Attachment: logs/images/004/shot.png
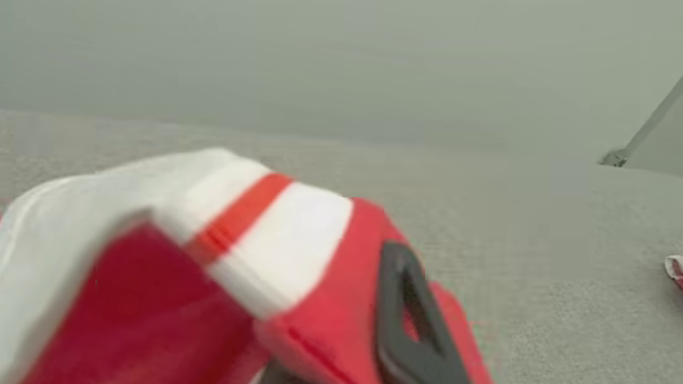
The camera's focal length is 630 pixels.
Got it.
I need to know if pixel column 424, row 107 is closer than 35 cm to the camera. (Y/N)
N

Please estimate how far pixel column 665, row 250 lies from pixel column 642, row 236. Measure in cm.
Roughly 2 cm

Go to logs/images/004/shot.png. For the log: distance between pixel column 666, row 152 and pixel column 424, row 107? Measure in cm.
Roughly 133 cm

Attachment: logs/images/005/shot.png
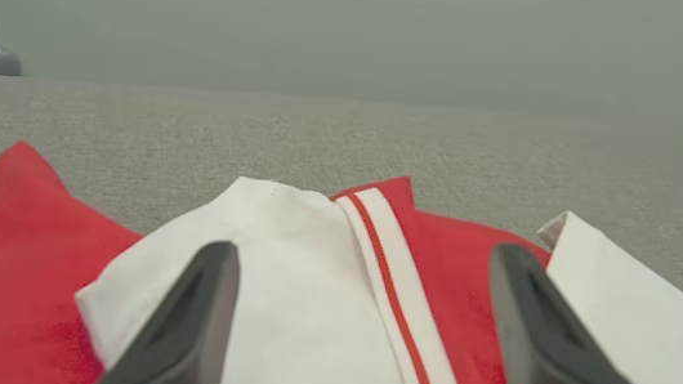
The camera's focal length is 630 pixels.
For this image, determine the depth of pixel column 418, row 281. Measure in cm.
Roughly 22 cm

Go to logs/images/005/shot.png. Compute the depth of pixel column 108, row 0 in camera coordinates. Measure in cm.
Roughly 61 cm

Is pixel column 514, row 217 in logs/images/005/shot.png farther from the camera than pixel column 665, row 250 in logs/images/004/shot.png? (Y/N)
N

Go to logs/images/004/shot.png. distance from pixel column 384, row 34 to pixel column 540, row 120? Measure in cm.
Roughly 27 cm

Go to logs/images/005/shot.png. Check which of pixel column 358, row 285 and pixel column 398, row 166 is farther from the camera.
Pixel column 398, row 166

